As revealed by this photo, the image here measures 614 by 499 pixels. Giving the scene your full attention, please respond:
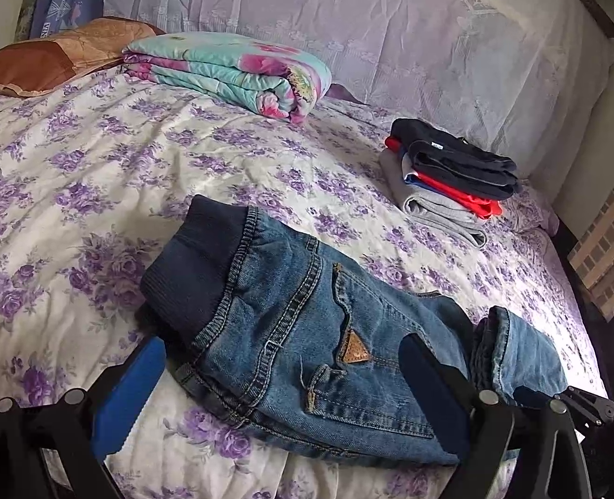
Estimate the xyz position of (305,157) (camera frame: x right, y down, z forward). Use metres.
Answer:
(-0.001, -0.138, 0.418)

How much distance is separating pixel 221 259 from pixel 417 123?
1.628 feet

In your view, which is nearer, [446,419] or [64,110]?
[446,419]

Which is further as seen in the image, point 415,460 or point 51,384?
point 415,460

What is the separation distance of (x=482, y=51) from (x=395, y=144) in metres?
0.606

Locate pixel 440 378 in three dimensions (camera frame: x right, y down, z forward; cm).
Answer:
(4.3, 4.0, 7.7)

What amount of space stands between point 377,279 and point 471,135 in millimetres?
852

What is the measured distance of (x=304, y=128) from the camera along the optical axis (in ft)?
1.709

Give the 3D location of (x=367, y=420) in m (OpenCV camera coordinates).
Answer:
(0.035, 0.093, 0.135)

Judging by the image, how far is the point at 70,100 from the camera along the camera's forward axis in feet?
0.932

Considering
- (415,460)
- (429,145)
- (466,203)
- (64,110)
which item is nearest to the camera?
(415,460)

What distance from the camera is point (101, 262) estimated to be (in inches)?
6.14

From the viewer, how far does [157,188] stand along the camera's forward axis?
0.783 feet

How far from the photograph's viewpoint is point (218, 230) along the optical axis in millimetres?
168

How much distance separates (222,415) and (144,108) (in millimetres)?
434

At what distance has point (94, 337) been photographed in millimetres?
120

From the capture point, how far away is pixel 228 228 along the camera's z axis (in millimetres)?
170

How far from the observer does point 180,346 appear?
0.453 ft

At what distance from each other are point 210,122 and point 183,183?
0.190 metres

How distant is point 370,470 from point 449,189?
1.429 ft

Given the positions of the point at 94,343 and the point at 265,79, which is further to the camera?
the point at 265,79

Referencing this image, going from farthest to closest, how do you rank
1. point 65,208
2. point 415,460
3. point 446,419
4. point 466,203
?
1. point 466,203
2. point 65,208
3. point 415,460
4. point 446,419

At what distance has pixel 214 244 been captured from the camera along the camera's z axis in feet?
0.529
